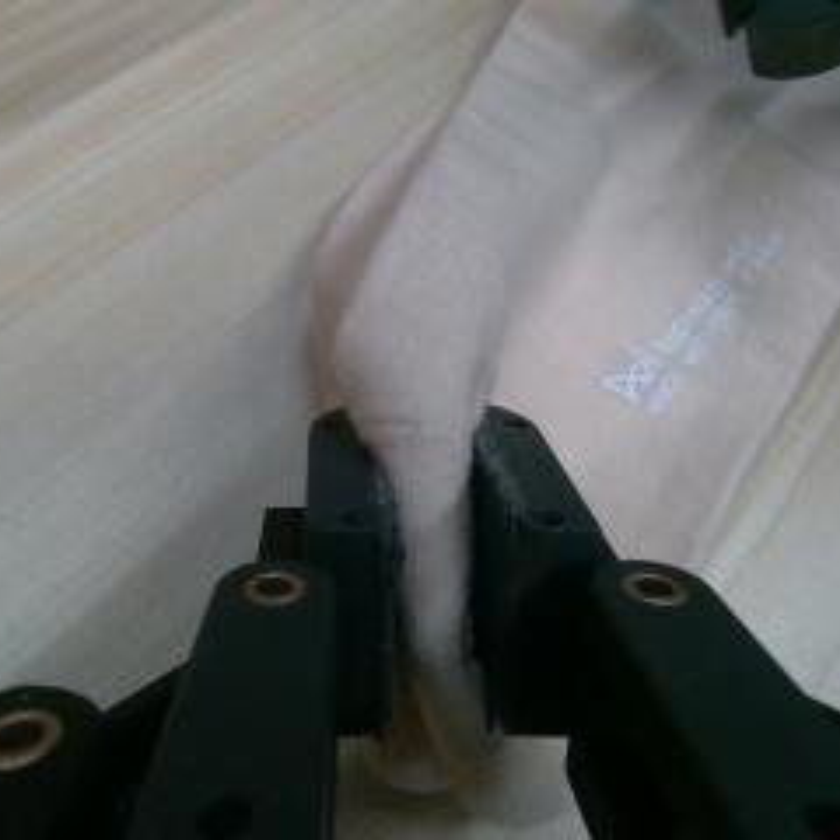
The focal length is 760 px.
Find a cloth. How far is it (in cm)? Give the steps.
Position in the image: (600, 246)
Edges: (337, 224), (742, 474)
Size in the image = √((742 − 337)² + (474 − 224)²) = 476 px
Physical size ≈ 8.0 cm
Distance = focal length × physical size ÷ size in the image = 760 × 8.0 ÷ 476 = 12.8 cm
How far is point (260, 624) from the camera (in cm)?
6.4
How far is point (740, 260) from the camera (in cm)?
13.9
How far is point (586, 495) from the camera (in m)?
0.11
